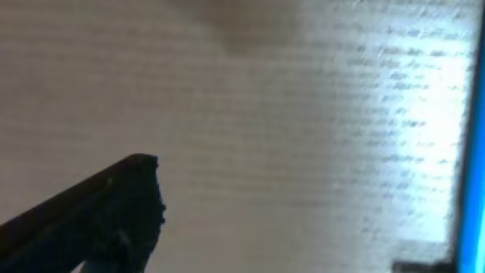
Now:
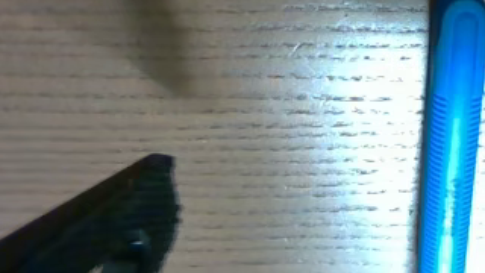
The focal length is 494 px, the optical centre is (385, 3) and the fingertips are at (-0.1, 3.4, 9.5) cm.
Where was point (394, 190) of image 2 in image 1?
[442, 143]
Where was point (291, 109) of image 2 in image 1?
[351, 60]
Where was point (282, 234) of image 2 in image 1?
[335, 178]
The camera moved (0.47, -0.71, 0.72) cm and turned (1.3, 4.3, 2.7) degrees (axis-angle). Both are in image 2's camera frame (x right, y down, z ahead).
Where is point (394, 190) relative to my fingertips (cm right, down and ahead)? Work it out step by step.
Same point in image 1: (442, 143)
Lens distortion: small
Corrected for the turn = (442, 143) rotated by (-1.3, -4.3, -2.7) degrees = (412, 152)
Disparity in y = 152 − 190 = -38 px
Pixels from centre = 152 − 3 = 149 px
Depth = (focal length × move down − pixels from centre × move ahead) ÷ disparity = (494 × (-0.71) − 149 × 0.72) ÷ (-38) = (-350.74 − 107.28) ÷ (-38) = -458.02 ÷ (-38) = 12.1 cm
Right of the camera = (x − centre x) × depth ÷ focal length = (394 − 385) × 12.1 ÷ 494 = 0.2 cm
Down from the camera = (y − centre y) × depth ÷ focal length = (190 − 3) × 12.1 ÷ 494 = 4.6 cm
From the fingertips = (right, down, depth) − fingertips = (0.2, 4.6, 12.1) − (-0.1, 3.4, 9.5) = (0.3, 1.2, 2.6) cm
Between the fingers? no
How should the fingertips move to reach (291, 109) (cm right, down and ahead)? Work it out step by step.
Same point in image 1: (351, 60)
Lens distortion: small
Corrected for the turn = (351, 60) rotated by (-1.3, -4.3, -2.7) degrees = (316, 74)
Disparity in y = 74 − 109 = -35 px
Pixels from centre = 74 − 3 = 71 px
Depth = (focal length × move down − pixels from centre × move ahead) ÷ disparity = (494 × (-0.71) − 71 × 0.72) ÷ (-35) = (-350.74 − 51.12) ÷ (-35) = -401.86 ÷ (-35) = 11.5 cm
Right of the camera = (x − centre x) × depth ÷ focal length = (291 − 385) × 11.5 ÷ 494 = -2.2 cm
Down from the camera = (y − centre y) × depth ÷ focal length = (109 − 3) × 11.5 ÷ 494 = 2.5 cm
From the fingertips = (right, down, depth) − fingertips = (-2.2, 2.5, 11.5) − (-0.1, 3.4, 9.5) = (-2.1, -0.9, 2.0) cm
Between the fingers? no
